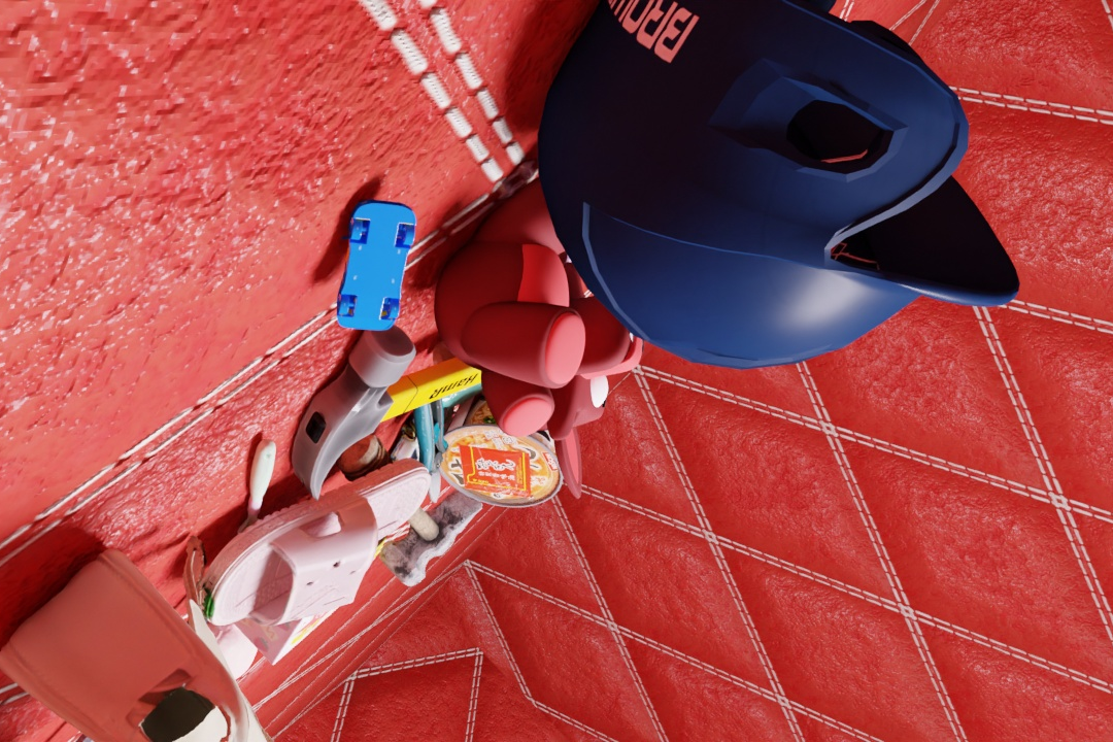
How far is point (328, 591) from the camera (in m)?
0.774
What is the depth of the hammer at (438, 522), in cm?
91.2
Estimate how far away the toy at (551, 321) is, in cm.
65.5
